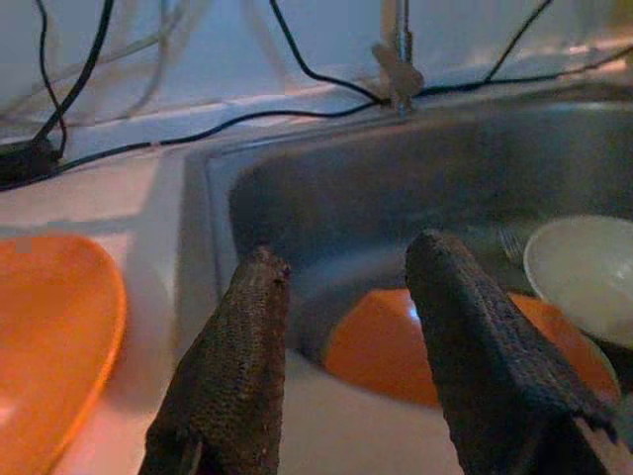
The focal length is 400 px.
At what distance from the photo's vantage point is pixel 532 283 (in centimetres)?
39.3

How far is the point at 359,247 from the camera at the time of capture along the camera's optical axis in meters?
0.481

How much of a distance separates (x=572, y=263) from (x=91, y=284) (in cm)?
44.1

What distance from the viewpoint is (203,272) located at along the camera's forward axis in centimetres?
23.0

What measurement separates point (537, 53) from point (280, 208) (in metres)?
0.440

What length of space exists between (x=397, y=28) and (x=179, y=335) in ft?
1.342

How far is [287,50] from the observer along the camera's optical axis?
46.3 cm

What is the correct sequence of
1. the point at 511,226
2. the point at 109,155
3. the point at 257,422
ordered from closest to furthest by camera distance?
the point at 257,422
the point at 109,155
the point at 511,226

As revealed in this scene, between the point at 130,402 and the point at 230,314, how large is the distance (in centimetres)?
11.0

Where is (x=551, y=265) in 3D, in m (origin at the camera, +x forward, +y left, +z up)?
(0.418, -0.243, -0.025)

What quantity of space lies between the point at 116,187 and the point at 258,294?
1.124 feet

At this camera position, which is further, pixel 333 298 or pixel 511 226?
pixel 511 226

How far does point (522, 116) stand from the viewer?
1.543 feet

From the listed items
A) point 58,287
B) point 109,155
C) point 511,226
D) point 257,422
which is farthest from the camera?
point 511,226

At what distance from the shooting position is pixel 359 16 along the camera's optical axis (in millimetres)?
464

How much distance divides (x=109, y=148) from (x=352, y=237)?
28.9cm

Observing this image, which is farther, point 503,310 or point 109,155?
point 109,155

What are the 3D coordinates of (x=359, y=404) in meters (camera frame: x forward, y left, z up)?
(0.142, -0.014, -0.057)

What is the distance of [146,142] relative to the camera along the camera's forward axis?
17.45 inches

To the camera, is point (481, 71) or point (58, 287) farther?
point (481, 71)

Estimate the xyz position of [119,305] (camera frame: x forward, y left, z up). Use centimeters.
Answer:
(19.0, 9.4, -3.0)

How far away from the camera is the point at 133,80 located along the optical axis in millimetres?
435

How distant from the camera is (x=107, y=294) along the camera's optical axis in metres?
0.199
